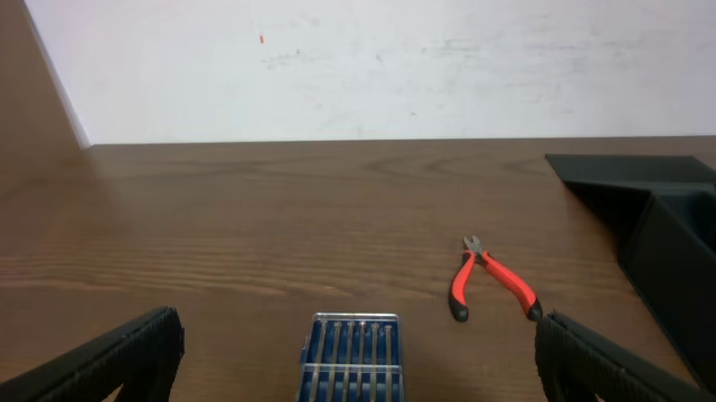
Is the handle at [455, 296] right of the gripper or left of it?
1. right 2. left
1. right
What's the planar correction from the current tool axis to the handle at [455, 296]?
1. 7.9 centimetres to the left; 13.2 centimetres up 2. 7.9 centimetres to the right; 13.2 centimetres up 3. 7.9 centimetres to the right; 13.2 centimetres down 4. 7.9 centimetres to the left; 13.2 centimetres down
3. 7.9 centimetres to the right; 13.2 centimetres down
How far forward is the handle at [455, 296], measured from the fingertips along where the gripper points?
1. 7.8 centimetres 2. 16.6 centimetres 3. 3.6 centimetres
2. 16.6 centimetres
